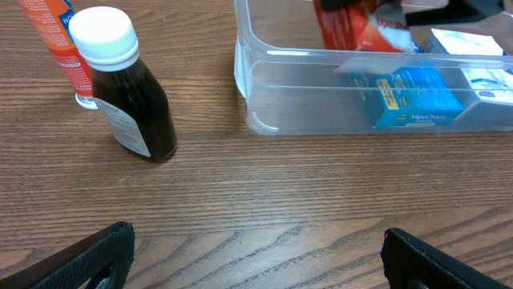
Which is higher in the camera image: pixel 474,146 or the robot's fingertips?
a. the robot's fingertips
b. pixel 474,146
b. pixel 474,146
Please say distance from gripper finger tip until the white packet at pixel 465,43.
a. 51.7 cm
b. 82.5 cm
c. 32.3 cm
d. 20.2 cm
c. 32.3 cm
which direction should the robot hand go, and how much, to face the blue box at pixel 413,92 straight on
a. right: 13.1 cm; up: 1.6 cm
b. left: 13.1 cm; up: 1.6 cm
a. right: 13.1 cm; up: 1.6 cm
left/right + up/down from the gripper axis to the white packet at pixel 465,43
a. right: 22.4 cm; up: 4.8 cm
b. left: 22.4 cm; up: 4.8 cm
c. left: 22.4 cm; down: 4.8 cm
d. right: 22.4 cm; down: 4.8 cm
a. right: 22.4 cm; up: 4.8 cm
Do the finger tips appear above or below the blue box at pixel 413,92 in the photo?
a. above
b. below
b. below
